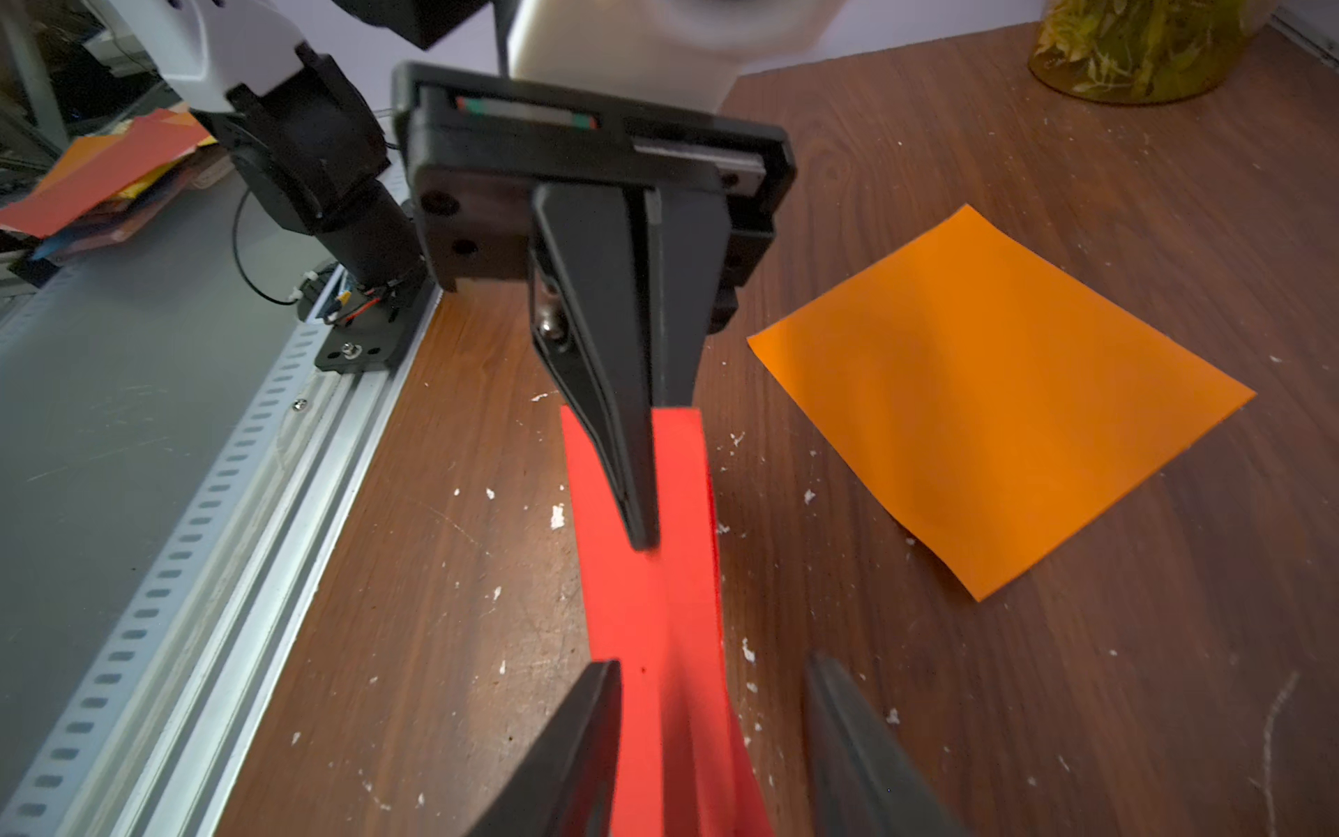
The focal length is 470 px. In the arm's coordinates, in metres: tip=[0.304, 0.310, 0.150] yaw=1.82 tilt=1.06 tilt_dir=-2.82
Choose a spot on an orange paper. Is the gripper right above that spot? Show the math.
Orange paper: at (1001, 392)
Going straight down, the gripper lands at: (692, 688)
Offset right in the picture ~ 0.160 m
Offset up in the picture ~ 0.152 m
Picture right, in the arm's axes = (cos(yaw), sin(yaw)) = (cos(1.82), sin(1.82)) = (-0.247, 0.969)
Picture up, in the arm's axes = (-sin(yaw), cos(yaw)) = (-0.969, -0.247)
Move = offset right * picture right + offset up * picture up = 0.160 * (-0.247, 0.969) + 0.152 * (-0.969, -0.247) = (-0.187, 0.117) m
Target = tip + move = (0.304, 0.310) + (-0.187, 0.117) = (0.117, 0.427) m
Distance to move = sqrt((-0.187)**2 + 0.117**2) = 0.221 m
Lined up (within 0.02 m)? 0.221 >= 0.02, so no
